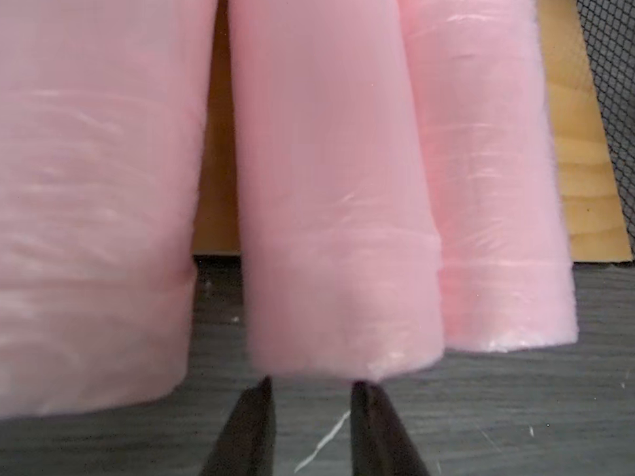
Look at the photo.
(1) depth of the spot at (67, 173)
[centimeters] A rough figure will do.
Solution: 7 centimeters
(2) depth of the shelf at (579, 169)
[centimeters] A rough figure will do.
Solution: 19 centimeters
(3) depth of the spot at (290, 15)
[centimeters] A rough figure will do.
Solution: 9 centimeters
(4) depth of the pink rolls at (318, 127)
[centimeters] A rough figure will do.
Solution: 9 centimeters
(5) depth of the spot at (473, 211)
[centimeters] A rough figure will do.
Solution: 11 centimeters
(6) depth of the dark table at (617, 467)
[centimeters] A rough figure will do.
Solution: 19 centimeters
